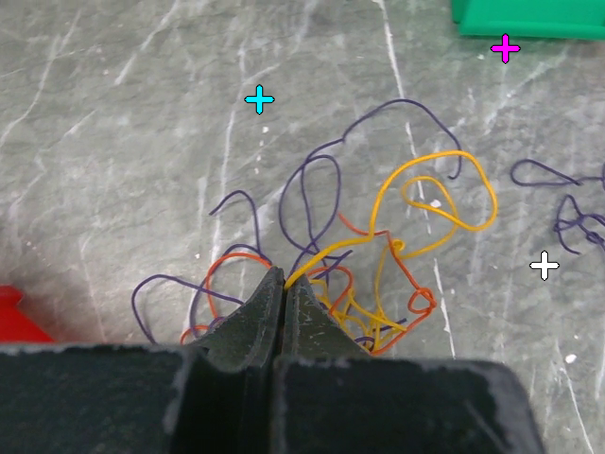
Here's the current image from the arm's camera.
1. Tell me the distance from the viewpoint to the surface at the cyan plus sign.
27.9 centimeters
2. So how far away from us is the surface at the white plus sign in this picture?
28.6 centimeters
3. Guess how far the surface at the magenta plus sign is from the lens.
30.8 centimeters
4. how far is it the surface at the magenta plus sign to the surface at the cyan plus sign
19.3 centimeters
